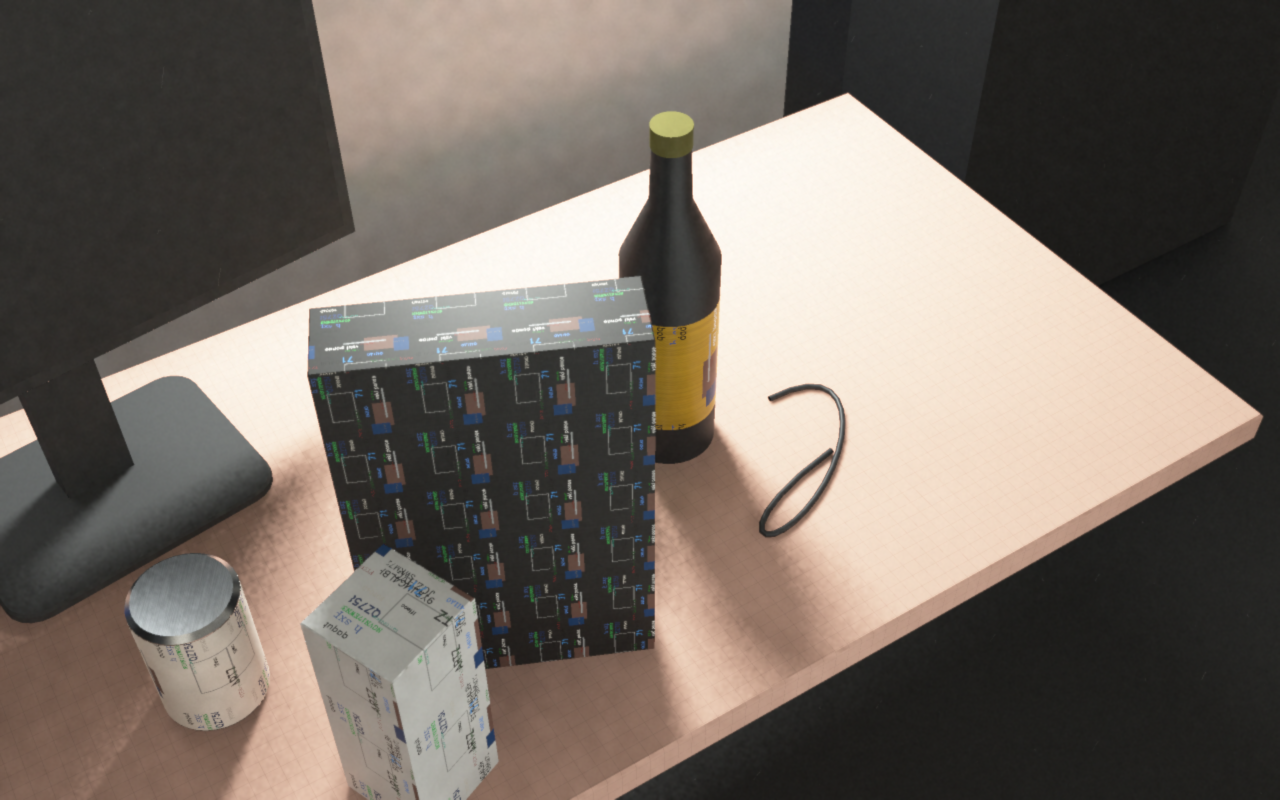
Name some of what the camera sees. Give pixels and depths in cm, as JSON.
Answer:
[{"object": "box", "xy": [503, 454], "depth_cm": 86.8}]

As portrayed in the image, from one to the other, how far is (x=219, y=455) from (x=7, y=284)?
0.783 feet

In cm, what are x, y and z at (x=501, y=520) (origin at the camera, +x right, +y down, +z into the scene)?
(-8.8, 7.6, 91.1)

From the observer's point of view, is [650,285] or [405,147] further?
[405,147]

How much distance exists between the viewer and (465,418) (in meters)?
0.841

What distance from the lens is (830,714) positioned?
1900mm

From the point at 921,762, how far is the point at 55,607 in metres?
1.163

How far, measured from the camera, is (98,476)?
113.2 centimetres

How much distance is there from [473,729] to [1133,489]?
563mm

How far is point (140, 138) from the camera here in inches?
38.48

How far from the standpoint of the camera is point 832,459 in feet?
3.798

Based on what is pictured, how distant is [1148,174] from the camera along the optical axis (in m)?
2.349

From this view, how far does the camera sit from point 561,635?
100.8 cm

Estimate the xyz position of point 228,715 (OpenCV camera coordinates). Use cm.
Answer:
(-28.0, 21.5, 98.1)

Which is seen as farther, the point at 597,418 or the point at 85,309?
the point at 85,309

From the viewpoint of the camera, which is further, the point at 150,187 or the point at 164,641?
the point at 150,187

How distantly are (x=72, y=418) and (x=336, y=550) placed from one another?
22.0cm

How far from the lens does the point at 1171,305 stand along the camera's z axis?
8.062 ft
